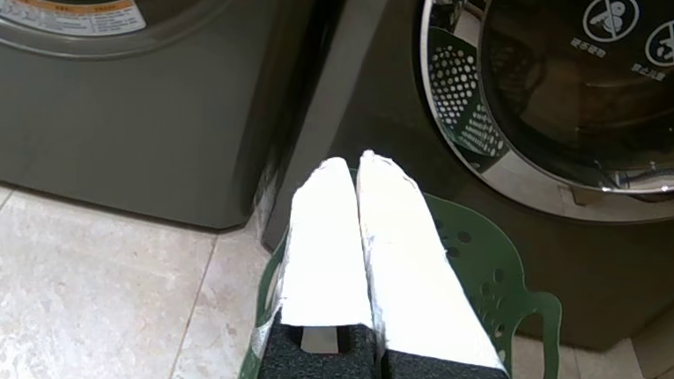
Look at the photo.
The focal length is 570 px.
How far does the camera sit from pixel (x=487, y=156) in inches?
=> 28.7
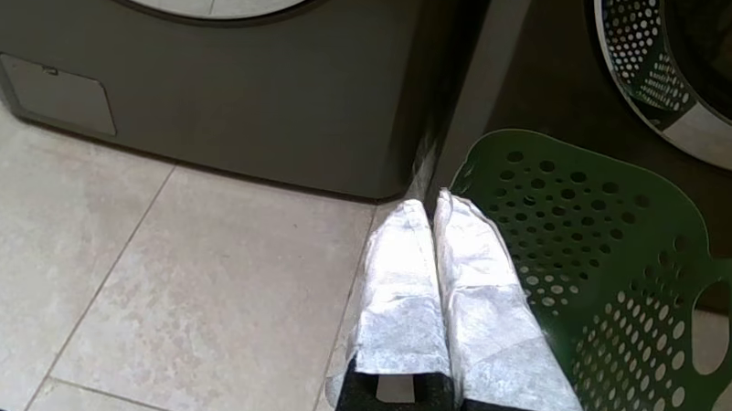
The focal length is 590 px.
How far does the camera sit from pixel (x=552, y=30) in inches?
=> 25.5
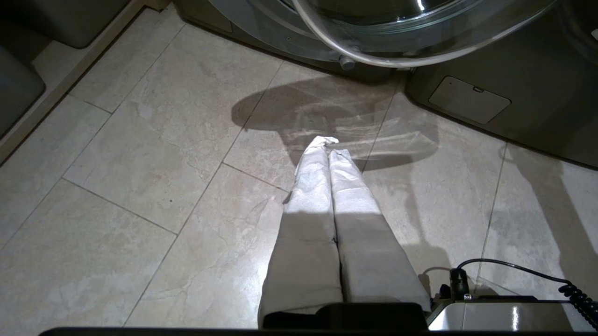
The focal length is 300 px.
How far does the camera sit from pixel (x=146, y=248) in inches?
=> 28.8
